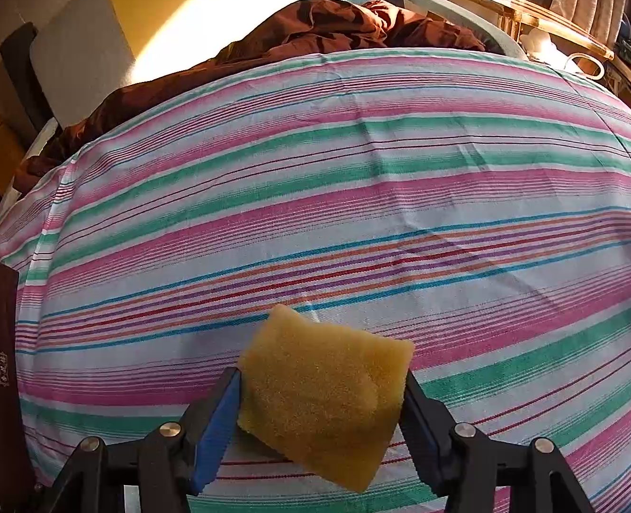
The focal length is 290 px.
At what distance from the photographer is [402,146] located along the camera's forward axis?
185mm

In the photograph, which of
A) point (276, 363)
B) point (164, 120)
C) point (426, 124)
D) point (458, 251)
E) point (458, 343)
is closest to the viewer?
point (276, 363)

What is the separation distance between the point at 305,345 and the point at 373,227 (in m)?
0.084

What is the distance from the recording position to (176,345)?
14.0 centimetres

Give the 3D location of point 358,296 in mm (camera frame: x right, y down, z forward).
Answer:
(21, 19, 141)

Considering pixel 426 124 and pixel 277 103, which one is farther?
pixel 277 103

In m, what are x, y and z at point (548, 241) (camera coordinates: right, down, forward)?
(0.144, -0.015, 0.138)

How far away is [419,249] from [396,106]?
133 millimetres

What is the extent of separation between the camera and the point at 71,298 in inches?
6.66

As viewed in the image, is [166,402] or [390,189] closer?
[166,402]

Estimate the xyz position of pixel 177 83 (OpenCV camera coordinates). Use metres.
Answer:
(-0.169, -0.222, 0.287)

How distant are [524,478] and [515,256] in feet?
0.405

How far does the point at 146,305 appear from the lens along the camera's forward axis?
15.5 centimetres

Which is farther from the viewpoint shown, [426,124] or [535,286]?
[426,124]

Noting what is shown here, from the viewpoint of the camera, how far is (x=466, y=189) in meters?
0.162

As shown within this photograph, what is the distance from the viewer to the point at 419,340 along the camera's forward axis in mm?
126

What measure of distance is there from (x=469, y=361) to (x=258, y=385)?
0.315 feet

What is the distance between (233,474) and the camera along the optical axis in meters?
0.104

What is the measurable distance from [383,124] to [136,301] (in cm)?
21.0

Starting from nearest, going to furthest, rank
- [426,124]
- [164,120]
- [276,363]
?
[276,363]
[426,124]
[164,120]

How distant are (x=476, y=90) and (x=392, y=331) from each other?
244 mm

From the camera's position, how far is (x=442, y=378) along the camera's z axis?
0.115 metres

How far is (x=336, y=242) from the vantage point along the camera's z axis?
15.6cm
